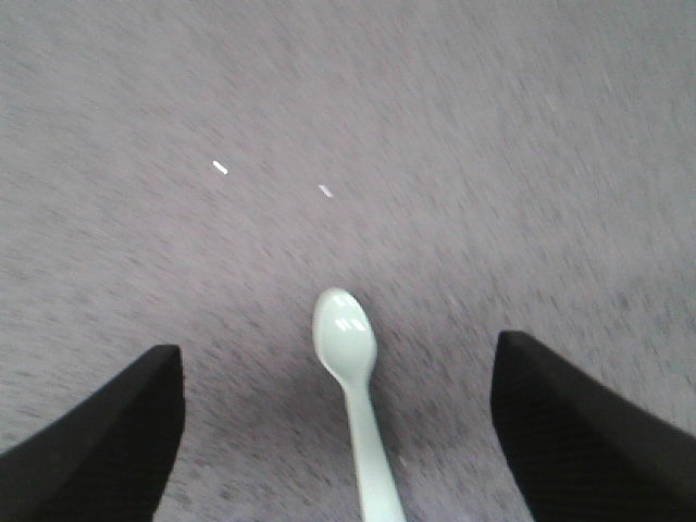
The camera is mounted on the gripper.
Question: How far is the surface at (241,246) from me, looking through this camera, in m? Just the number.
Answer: 0.347

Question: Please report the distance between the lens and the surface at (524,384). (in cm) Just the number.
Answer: 9.8

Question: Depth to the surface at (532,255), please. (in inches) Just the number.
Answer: 13.6

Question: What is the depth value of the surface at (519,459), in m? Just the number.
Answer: 0.101

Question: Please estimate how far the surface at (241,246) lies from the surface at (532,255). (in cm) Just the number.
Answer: 18.5

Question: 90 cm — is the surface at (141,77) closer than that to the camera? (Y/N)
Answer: Y.

